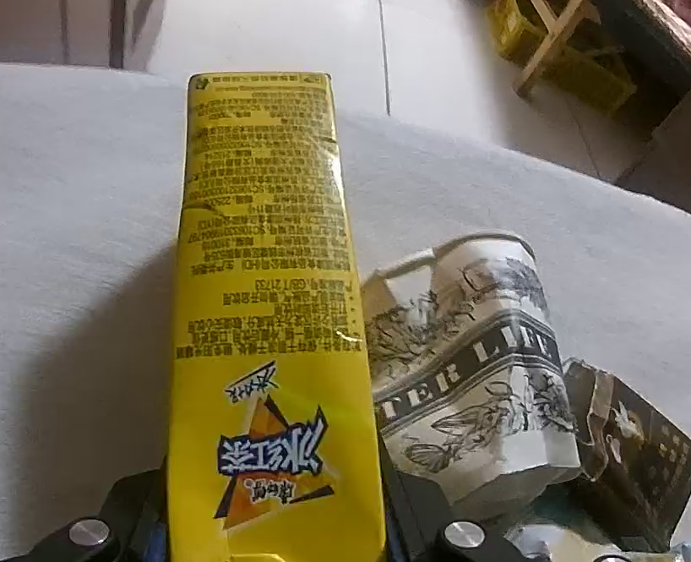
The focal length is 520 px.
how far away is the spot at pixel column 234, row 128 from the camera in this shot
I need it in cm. It's about 10.2 centimetres away.
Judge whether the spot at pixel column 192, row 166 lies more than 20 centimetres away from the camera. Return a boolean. False
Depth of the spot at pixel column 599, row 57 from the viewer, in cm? The camera is 125.3 centimetres from the spot at pixel column 599, row 57.
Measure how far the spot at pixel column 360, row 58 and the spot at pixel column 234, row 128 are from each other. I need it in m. roughly 1.062 metres
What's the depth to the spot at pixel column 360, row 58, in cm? Its depth is about 106.1 centimetres.
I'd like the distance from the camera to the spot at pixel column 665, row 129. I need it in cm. Approximately 82.2 centimetres.
